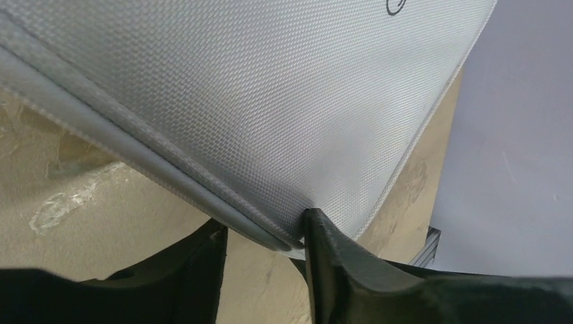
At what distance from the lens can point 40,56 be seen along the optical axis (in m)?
0.07

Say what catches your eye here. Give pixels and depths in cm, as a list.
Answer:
- grey medicine kit (266, 96): 11.3 cm

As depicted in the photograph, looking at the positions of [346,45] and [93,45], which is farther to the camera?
[346,45]

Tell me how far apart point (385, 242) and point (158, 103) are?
1.522 feet

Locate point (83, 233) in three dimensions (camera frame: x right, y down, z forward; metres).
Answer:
(-0.108, 0.038, 0.161)

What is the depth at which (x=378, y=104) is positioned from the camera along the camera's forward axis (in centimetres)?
15.7

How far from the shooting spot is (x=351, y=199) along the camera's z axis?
0.543 feet

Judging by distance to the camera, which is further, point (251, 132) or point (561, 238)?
point (561, 238)

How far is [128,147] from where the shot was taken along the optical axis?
3.47 inches

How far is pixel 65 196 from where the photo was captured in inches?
5.93

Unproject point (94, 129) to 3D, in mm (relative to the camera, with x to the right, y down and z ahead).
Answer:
(-52, -9, 82)

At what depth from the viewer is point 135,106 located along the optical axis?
0.09 metres

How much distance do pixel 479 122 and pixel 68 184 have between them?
62.6 cm

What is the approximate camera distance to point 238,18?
9.9 centimetres

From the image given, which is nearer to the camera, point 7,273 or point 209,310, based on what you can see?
point 7,273

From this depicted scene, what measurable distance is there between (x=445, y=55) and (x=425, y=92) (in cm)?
2.8

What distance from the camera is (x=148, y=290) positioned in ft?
0.20

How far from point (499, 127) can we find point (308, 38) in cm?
56.1
